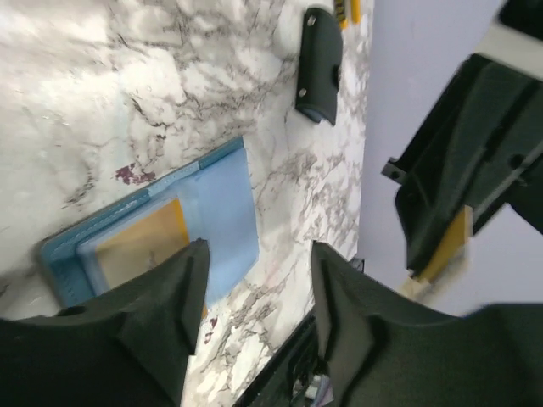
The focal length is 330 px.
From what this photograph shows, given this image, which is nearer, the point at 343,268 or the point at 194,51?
the point at 343,268

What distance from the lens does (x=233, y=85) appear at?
0.788ft

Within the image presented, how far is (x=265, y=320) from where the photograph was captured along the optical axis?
332 millimetres

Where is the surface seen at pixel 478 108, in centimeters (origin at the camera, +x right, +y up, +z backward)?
(11.3, 5.5, -18.3)

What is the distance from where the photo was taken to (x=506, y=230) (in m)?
0.624

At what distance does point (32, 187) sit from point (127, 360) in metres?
0.096

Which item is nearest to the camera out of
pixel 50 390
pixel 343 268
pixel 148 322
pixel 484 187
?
pixel 50 390

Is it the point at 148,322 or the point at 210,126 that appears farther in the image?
the point at 210,126

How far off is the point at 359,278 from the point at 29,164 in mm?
127

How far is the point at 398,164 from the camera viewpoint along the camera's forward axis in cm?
24.3

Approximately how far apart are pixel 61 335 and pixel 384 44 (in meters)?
0.739

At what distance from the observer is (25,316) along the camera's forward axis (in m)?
0.129

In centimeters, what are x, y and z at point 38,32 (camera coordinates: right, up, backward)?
(-8.8, 6.5, -12.3)

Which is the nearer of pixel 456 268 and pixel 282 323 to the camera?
pixel 456 268

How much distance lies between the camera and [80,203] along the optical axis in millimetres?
145

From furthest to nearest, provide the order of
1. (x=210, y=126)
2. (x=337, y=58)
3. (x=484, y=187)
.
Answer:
(x=337, y=58) → (x=210, y=126) → (x=484, y=187)

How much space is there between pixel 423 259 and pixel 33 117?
185 millimetres

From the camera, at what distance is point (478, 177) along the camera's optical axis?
0.586 feet

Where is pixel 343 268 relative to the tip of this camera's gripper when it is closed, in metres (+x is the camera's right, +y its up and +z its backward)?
(0.029, -0.001, 0.043)

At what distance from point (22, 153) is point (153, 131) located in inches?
2.59

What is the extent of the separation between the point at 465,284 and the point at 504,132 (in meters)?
0.592

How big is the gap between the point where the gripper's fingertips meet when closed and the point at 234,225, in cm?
9.4

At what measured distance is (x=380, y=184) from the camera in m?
0.701

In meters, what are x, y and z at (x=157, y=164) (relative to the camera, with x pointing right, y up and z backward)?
(-0.064, 0.024, -0.183)

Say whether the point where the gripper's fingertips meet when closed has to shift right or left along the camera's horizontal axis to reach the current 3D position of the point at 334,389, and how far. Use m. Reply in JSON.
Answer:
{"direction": "right", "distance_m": 0.024}

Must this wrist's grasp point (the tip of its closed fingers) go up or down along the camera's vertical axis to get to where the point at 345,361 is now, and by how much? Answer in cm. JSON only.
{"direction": "down", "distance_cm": 1.8}

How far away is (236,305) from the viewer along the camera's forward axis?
0.277 meters
